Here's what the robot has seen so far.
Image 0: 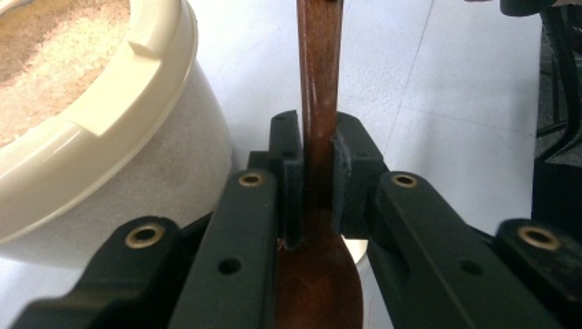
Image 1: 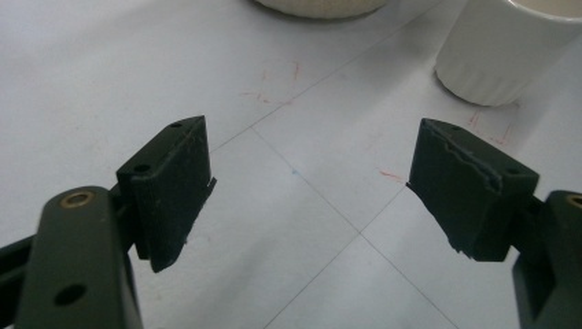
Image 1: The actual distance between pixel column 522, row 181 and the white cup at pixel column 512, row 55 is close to 13.6 cm.
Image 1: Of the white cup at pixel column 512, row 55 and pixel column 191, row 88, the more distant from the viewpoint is pixel column 191, row 88.
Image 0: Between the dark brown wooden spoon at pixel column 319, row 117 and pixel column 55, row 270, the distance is 28.0 cm.
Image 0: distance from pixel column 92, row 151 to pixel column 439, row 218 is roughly 12.1 cm
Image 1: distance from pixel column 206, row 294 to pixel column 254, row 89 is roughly 13.2 cm
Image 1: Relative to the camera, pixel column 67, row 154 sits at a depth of 17.1 cm.
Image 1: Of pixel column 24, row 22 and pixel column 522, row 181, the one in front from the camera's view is pixel column 522, row 181.
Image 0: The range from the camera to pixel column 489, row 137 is 24.8 cm.
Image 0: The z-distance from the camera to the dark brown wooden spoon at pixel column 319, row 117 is 9.5 cm.
